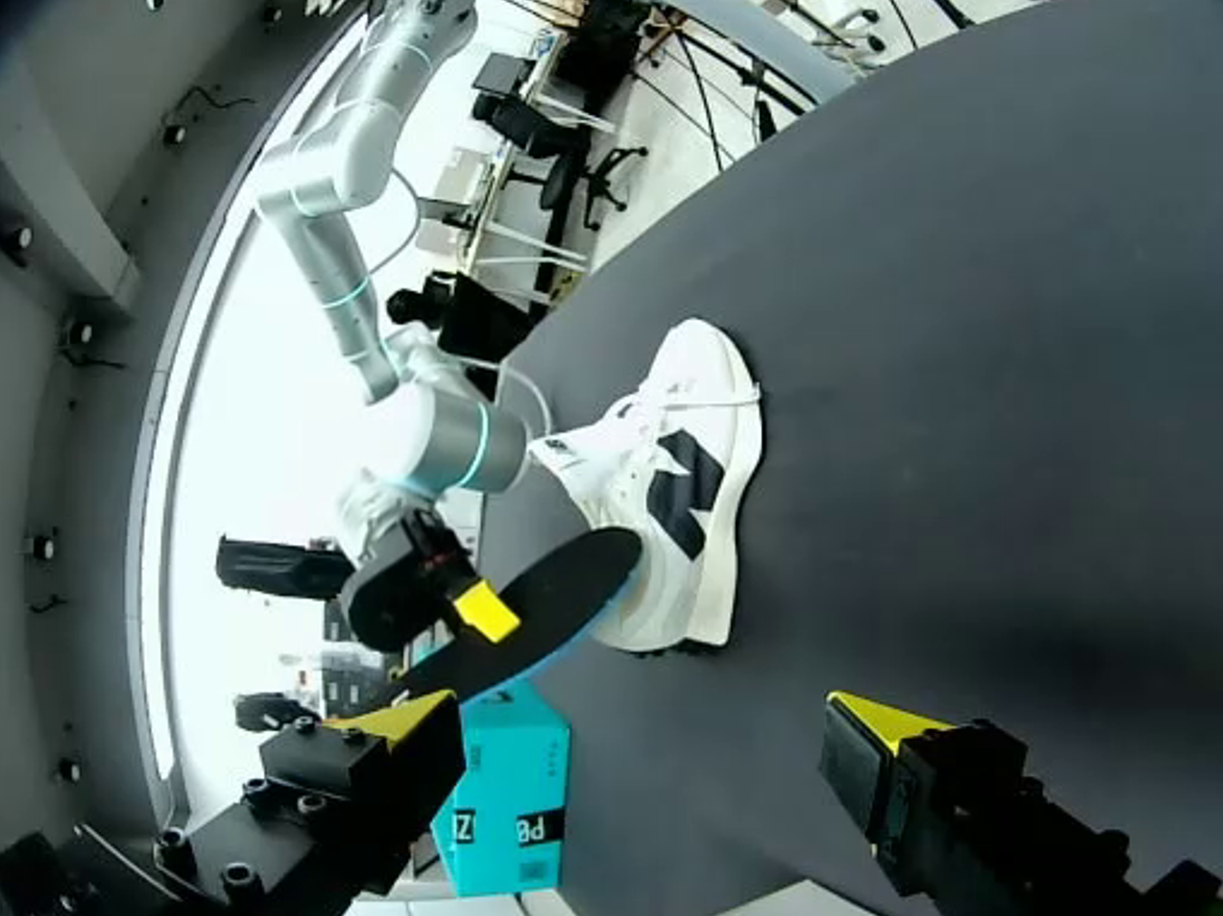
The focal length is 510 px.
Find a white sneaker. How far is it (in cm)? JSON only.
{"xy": [666, 462], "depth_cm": 38.8}
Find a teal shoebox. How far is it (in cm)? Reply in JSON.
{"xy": [496, 828], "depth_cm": 55.9}
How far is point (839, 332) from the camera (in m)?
0.343
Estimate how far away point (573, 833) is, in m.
0.584
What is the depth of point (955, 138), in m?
0.246
